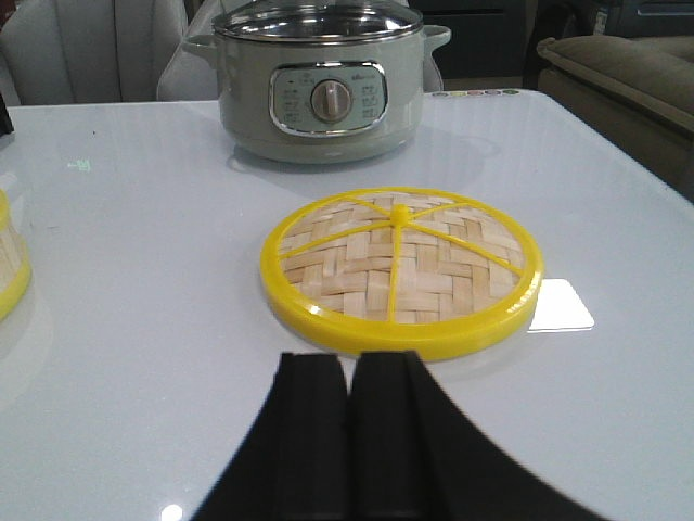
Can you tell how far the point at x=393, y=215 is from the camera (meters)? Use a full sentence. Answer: The camera sees the point at x=393, y=215 at a depth of 0.42 meters.
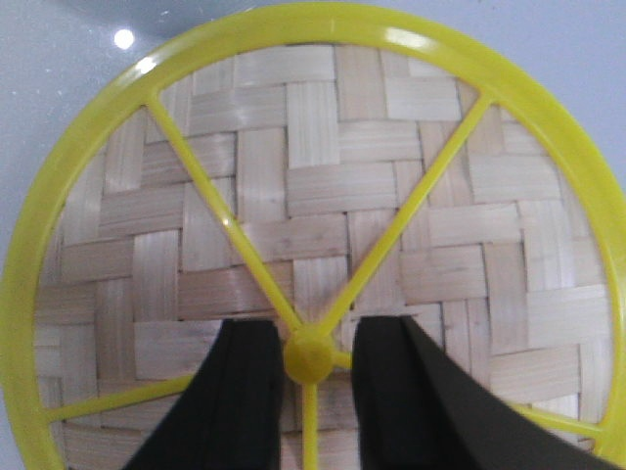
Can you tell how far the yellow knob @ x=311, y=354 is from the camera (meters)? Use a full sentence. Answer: The camera sees the yellow knob @ x=311, y=354 at a depth of 0.13 meters.
